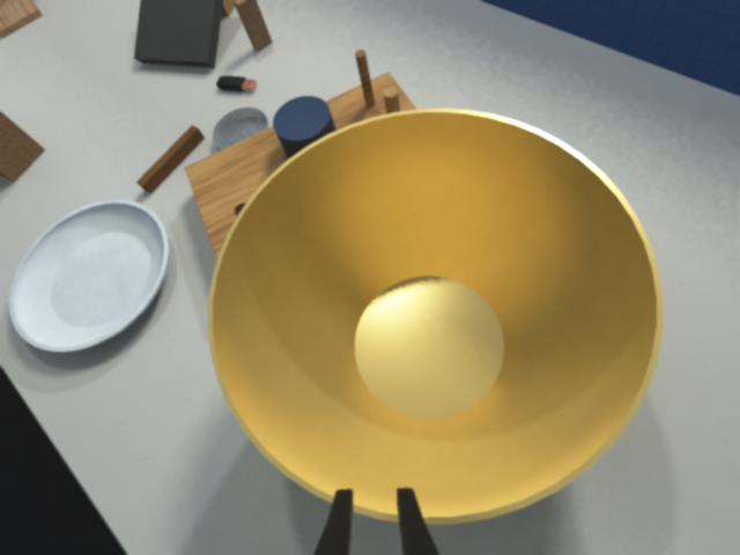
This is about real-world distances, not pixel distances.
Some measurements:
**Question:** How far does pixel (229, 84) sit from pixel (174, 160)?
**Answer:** 10.4 cm

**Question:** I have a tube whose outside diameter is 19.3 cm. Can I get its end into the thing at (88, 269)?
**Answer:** No

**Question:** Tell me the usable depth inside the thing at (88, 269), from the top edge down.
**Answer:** 1.5 cm

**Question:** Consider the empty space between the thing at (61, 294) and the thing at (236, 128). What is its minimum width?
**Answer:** 8.6 cm

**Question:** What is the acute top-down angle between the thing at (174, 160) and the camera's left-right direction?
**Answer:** 55°

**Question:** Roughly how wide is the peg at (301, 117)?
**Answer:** 4.9 cm

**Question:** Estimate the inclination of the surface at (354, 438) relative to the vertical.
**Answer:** 33°

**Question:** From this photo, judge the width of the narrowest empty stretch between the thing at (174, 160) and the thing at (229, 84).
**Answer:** 6.1 cm

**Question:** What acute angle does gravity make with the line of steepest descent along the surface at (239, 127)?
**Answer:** 90°

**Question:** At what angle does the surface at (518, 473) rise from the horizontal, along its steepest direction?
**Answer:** 70°

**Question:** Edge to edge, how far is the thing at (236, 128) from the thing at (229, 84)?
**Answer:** 3.4 cm

